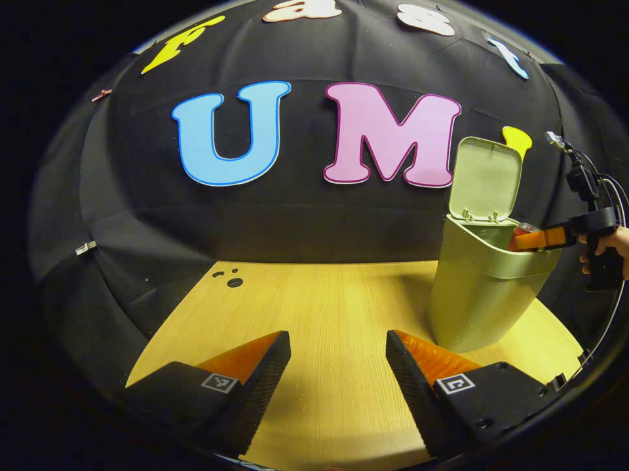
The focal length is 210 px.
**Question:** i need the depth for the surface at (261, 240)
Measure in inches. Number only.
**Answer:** 24.7

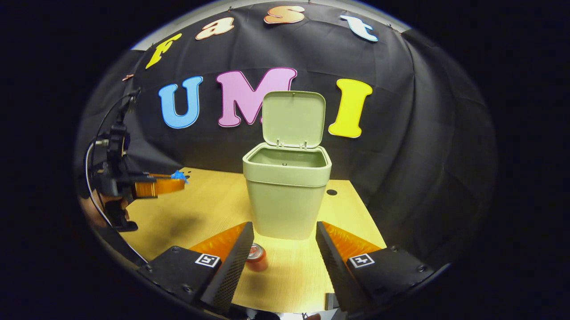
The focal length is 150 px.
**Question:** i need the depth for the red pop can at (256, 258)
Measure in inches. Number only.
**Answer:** 8.0

